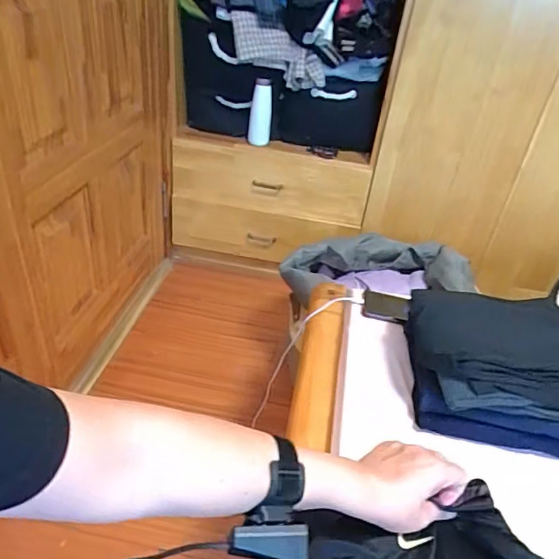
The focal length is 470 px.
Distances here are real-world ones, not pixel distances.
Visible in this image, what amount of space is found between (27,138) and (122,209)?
1.574 ft

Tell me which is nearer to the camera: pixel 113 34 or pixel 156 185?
pixel 113 34

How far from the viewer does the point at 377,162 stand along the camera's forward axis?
149.6 cm

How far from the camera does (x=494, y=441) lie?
622 millimetres

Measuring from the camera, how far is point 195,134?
1529 millimetres

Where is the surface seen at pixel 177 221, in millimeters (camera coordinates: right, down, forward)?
(-377, -213, 1746)

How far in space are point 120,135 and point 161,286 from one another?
58.0 centimetres

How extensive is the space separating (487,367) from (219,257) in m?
1.326

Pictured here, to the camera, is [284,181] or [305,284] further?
[284,181]

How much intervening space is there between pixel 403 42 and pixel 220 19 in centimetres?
51.4

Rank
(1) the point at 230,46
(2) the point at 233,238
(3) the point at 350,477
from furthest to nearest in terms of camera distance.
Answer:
(2) the point at 233,238
(1) the point at 230,46
(3) the point at 350,477

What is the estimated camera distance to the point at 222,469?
40.1 centimetres

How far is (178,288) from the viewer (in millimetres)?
1684

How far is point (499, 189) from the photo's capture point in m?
1.455

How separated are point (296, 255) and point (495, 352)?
2.474ft

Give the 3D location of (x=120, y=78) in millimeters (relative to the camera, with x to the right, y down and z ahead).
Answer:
(-406, -513, 1209)

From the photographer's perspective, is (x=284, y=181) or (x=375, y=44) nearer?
(x=375, y=44)

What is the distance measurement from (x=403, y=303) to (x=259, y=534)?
49.6 centimetres

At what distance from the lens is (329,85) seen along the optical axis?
141.0 cm

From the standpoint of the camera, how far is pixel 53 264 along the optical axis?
3.441 feet

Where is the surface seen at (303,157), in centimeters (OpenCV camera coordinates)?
(7.7, -39.9, 154.7)

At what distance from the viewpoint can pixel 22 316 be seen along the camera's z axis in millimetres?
969

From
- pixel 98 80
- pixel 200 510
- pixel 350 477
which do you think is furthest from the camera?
pixel 98 80
